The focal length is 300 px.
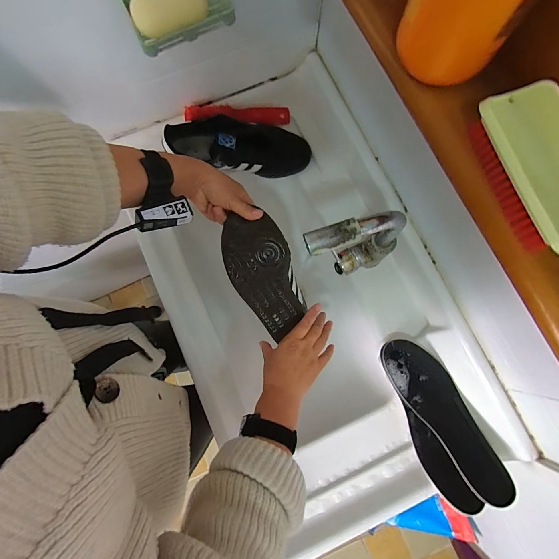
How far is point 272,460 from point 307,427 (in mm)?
266

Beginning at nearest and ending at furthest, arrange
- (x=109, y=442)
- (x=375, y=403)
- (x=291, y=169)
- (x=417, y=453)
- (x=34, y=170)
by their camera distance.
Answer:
(x=109, y=442)
(x=34, y=170)
(x=417, y=453)
(x=375, y=403)
(x=291, y=169)

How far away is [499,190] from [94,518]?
39.6cm

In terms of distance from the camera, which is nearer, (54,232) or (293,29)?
(54,232)

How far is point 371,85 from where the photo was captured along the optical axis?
2.097 feet

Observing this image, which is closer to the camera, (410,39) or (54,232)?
(410,39)

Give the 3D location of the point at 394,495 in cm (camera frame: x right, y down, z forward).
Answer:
(19.2, 36.3, 50.6)

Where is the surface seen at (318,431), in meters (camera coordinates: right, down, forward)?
(0.075, 0.291, 0.577)

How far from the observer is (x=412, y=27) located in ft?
0.82

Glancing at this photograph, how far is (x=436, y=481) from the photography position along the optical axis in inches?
19.43

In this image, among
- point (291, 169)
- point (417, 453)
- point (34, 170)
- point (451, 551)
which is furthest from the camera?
point (451, 551)

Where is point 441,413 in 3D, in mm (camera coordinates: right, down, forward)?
(291, 240, 540)

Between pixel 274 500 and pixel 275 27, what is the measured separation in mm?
695

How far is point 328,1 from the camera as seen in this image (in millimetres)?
520

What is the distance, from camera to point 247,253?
50.6cm

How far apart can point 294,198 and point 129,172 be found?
380 millimetres

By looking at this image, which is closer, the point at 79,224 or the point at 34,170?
the point at 34,170

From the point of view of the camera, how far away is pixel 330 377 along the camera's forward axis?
0.65 metres

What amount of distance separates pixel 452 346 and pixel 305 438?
31.9 centimetres

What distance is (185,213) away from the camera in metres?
0.42

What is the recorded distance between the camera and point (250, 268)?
50.4 centimetres

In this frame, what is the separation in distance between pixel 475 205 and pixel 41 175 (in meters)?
0.42

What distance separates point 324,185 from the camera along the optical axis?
660mm
